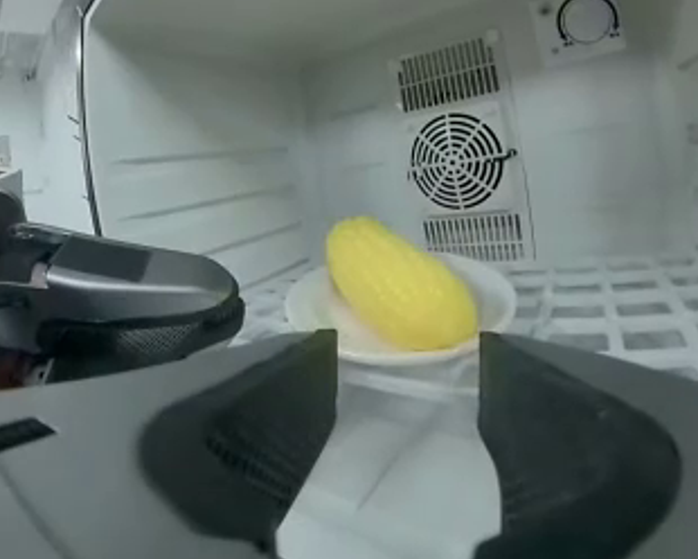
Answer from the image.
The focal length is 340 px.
Estimate the distance between the camera and the round fan grille seen at column 460, row 156. Give it in centimetres. 25.6 cm
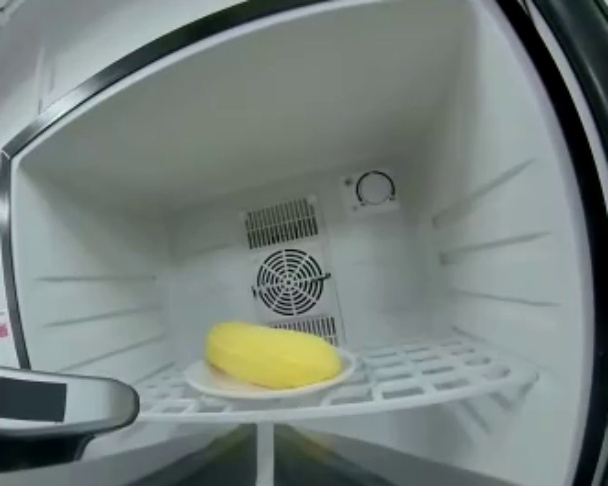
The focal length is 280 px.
Estimate the distance between the camera and the white grid shelf seen at column 461, row 365. Give it in centimetres. 18.8 cm
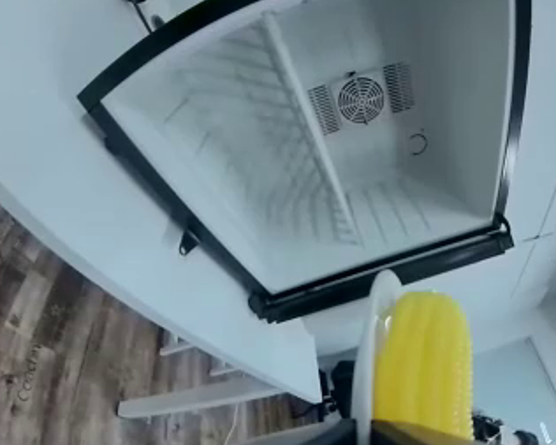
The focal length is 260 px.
Estimate the distance between the camera and the fridge seen at column 335, row 125. Give it in centimetres. 49.8 cm
